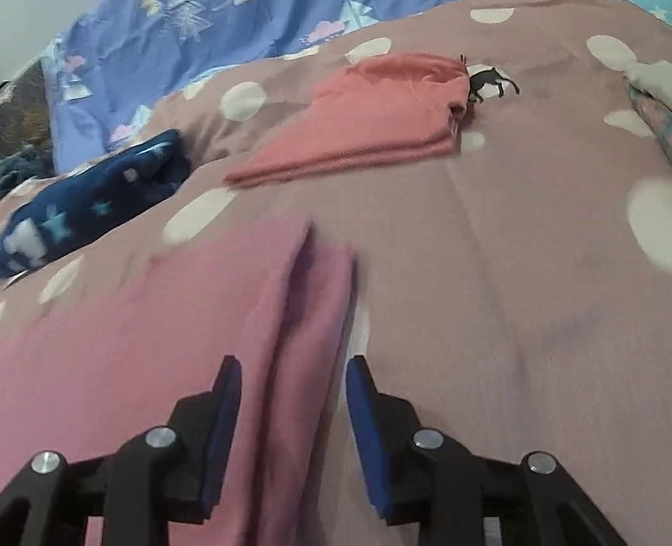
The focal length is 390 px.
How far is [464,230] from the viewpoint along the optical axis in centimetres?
17.9

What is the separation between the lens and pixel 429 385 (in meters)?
0.14

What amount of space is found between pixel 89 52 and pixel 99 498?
123.0 centimetres

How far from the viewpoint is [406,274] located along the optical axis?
0.17 meters

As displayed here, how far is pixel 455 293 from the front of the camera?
158mm

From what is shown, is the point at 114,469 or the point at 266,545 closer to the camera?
the point at 114,469

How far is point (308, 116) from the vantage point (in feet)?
1.47

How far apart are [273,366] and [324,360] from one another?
0.070 ft

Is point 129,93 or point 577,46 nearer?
point 577,46

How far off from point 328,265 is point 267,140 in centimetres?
34.8

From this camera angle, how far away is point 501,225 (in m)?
0.17

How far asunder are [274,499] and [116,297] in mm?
215

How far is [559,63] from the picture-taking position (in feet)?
1.14

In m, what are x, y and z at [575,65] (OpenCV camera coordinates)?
(0.288, -0.235, 0.339)

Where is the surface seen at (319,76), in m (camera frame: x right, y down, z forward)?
(-0.018, -0.279, 0.501)

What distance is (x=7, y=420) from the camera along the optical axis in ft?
0.74

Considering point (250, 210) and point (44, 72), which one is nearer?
point (250, 210)
